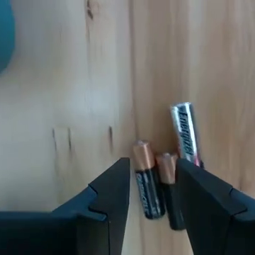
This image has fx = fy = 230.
**would 4.3 cm of forward travel leave the gripper short of the copper-topped black battery at (146,187)**
No

**Could you tell me the side and height adjustment to line the gripper up with the copper-topped black battery at (146,187)? Answer in cm. Answer in a sentence.**
Getting the TCP in line with the copper-topped black battery at (146,187) takes 0.3 cm left and 2.4 cm down.

